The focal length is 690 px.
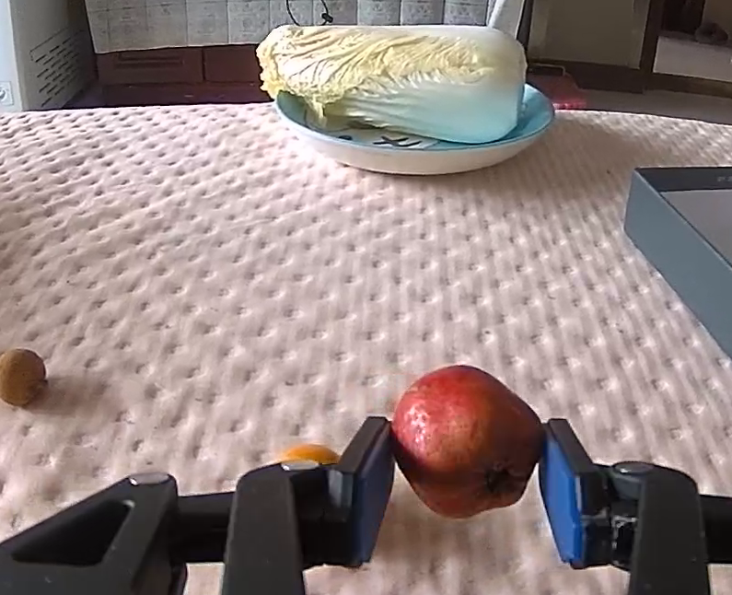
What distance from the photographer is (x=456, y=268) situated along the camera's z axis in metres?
0.36

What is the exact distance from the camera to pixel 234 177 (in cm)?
45.1

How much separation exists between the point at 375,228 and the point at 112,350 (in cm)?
16.6

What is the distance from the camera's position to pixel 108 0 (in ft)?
5.56

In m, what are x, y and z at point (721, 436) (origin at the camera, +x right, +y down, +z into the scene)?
(0.145, 0.059, 0.253)

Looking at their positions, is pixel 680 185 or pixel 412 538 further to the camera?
pixel 680 185

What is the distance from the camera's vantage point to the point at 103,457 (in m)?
0.25

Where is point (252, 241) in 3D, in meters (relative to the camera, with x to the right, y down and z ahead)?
(-0.064, -0.031, 0.384)

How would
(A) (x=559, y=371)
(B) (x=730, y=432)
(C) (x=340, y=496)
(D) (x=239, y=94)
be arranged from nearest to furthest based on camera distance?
(C) (x=340, y=496) < (B) (x=730, y=432) < (A) (x=559, y=371) < (D) (x=239, y=94)

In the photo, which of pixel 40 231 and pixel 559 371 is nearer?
pixel 559 371

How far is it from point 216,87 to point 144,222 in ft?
5.09

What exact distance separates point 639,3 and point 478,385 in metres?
2.27

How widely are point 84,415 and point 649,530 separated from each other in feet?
0.80

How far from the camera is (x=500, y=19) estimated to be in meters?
1.66

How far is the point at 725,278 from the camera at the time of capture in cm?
28.9

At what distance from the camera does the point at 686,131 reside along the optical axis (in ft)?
1.80

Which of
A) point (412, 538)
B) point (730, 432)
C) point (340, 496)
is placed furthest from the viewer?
point (730, 432)

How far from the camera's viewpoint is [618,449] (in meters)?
0.25

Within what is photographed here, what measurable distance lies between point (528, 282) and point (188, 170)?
24.8 cm

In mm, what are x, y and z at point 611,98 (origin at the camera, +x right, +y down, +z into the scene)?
(798, -660, 2095)

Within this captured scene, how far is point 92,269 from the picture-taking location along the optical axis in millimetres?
358

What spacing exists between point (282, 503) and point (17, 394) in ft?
0.71

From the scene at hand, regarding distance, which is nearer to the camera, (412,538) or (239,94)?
(412,538)
